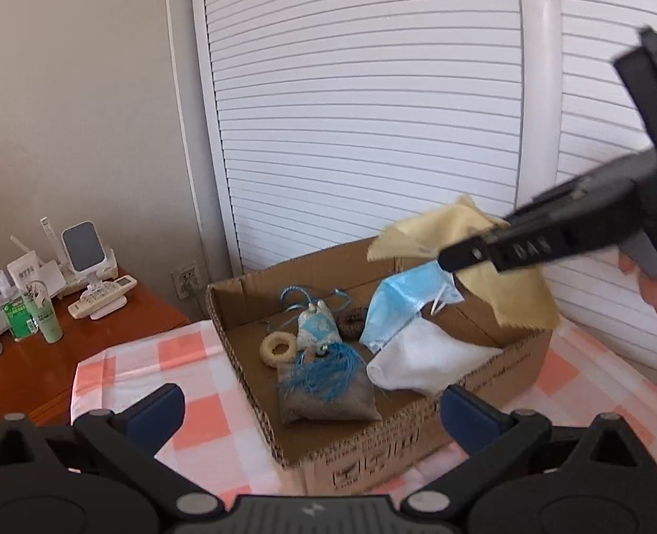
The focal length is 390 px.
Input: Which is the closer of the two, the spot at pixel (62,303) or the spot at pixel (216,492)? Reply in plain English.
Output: The spot at pixel (216,492) is nearer.
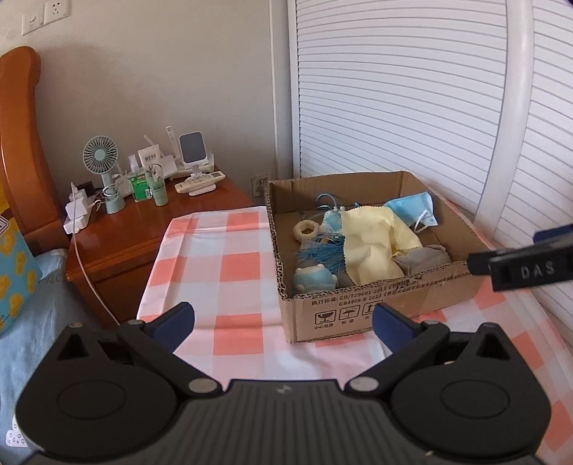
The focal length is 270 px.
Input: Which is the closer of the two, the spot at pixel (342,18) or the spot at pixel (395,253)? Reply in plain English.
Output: The spot at pixel (395,253) is nearer.
